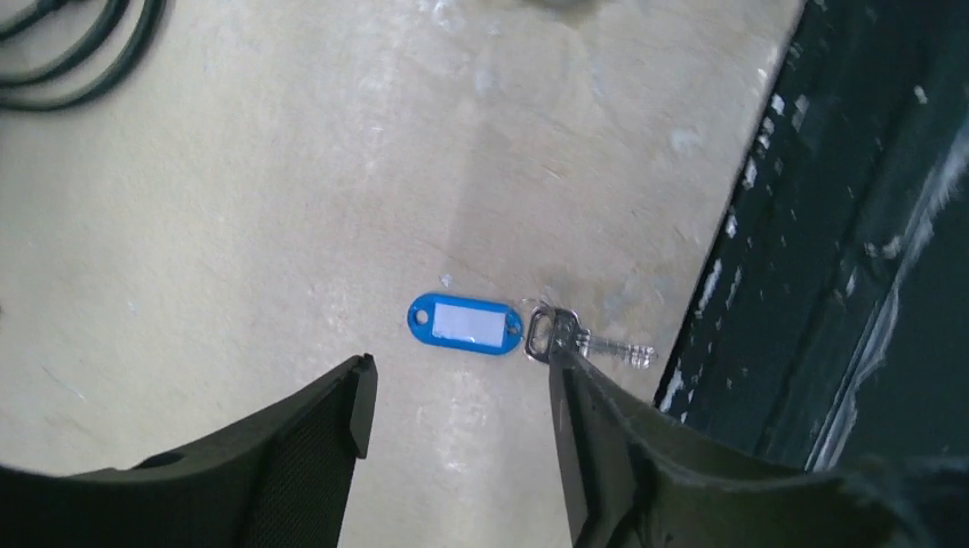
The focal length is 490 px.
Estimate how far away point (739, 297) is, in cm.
19.0
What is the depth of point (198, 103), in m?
0.22
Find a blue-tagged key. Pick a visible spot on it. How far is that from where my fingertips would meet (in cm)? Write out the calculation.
Where the fingertips would meet: pixel (466, 358), depth ≈ 14.8 cm
Blue-tagged key: pixel (453, 322), depth ≈ 20.9 cm
Forward = object depth - fingertip depth = 20.9 - 14.8 = 6.1 cm
Right of the fingertips ≈ -0.9 cm
Down from the fingertips ≈ -0.5 cm
Distance = √(forward² + right² + down²) = √(6.1² + (-0.9)² + (-0.5)²) = 6.2 cm
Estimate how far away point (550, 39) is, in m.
0.19
